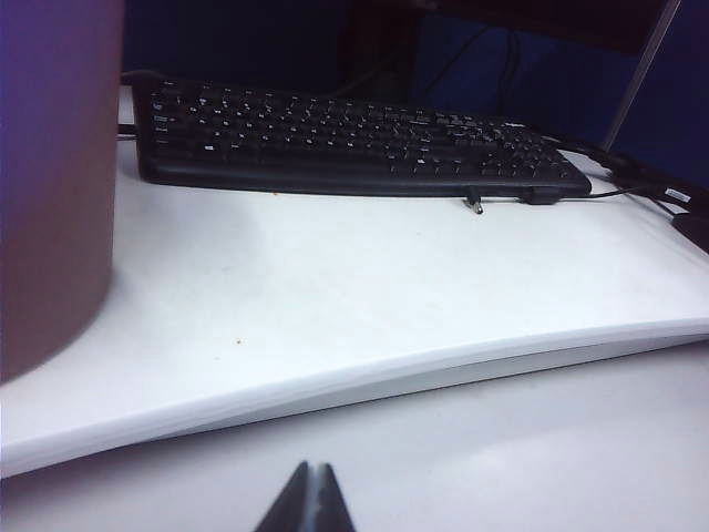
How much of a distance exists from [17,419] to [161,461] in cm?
6.6

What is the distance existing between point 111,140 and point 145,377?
0.333 ft

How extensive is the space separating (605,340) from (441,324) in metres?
0.123

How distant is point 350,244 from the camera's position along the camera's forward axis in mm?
352

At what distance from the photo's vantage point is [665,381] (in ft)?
1.211

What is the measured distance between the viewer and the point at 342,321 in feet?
0.921

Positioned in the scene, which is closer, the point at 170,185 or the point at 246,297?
the point at 246,297

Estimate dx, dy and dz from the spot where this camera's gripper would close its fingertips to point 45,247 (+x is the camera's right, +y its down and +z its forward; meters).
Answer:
(-0.108, -0.045, 0.091)

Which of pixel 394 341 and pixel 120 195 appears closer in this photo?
pixel 394 341

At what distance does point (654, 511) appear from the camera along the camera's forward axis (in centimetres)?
27.3

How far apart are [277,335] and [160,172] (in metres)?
0.179

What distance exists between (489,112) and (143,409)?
0.669 metres

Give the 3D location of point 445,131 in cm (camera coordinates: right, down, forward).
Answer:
(8.5, -14.1, 52.3)

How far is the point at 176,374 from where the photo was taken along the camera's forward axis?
224 millimetres

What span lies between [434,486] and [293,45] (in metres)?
0.478

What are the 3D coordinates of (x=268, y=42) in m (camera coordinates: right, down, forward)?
(-0.104, -0.245, 0.550)

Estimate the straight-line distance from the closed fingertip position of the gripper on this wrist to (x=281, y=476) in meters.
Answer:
0.162

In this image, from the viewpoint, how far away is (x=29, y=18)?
142 millimetres

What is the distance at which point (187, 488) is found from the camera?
0.742ft

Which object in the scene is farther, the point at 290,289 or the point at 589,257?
the point at 589,257

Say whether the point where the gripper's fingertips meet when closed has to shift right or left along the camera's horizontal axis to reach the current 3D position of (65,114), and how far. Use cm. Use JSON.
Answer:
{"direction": "left", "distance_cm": 9.1}

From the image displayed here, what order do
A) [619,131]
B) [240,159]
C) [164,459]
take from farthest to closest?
[619,131]
[240,159]
[164,459]

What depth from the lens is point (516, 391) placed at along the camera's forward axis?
0.328 m

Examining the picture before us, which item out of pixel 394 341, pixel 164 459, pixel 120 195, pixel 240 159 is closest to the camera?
pixel 164 459

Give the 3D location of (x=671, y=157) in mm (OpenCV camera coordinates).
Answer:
(474, -169, 779)

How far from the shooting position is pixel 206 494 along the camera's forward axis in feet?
0.741

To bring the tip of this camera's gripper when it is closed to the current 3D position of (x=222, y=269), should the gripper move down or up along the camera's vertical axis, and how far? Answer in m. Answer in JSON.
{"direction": "up", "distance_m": 0.036}
